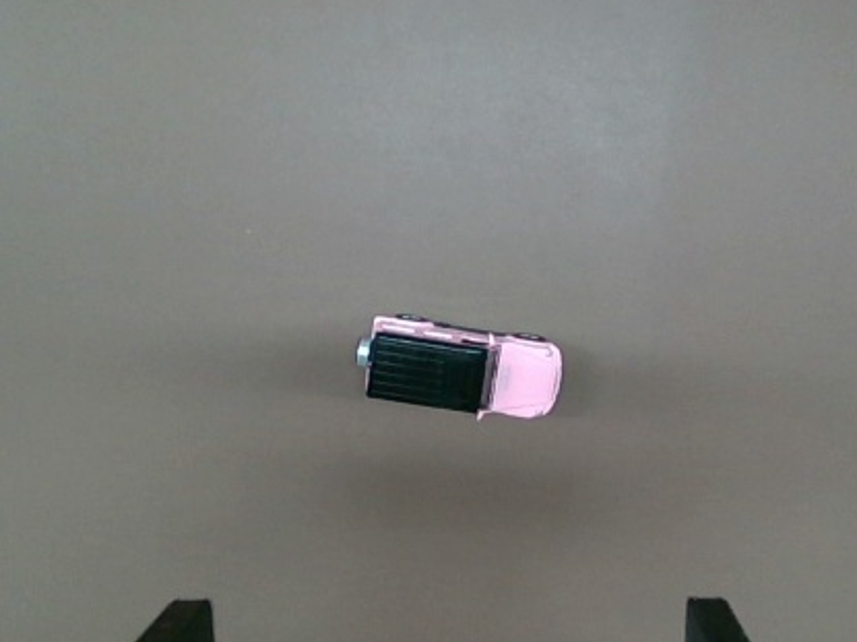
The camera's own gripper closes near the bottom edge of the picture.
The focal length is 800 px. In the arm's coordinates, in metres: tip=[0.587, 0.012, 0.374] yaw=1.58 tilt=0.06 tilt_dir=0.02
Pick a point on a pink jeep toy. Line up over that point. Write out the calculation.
Pink jeep toy: pixel (428, 364)
Spot straight below the gripper: (486, 319)
Offset right in the image ≈ -0.035 m
Offset up in the image ≈ -0.019 m
Image right, in the arm's axes = (cos(yaw), sin(yaw)) = (cos(1.58), sin(1.58)) = (-0.009, 1.000)
Image up, in the arm's axes = (-sin(yaw), cos(yaw)) = (-1.000, -0.009)
Move = offset right × image right + offset up × image up = -0.035 × (-0.009, 1.000) + (-0.019) × (-1.000, -0.009) = (0.019, -0.035) m
New position = tip + move = (0.587, 0.012) + (0.019, -0.035) = (0.606, -0.023) m
Length of the move = √(0.019² + (-0.035)²) = 0.040 m
Already lined up (within 0.02 m)? 0.040 ≥ 0.02, so no
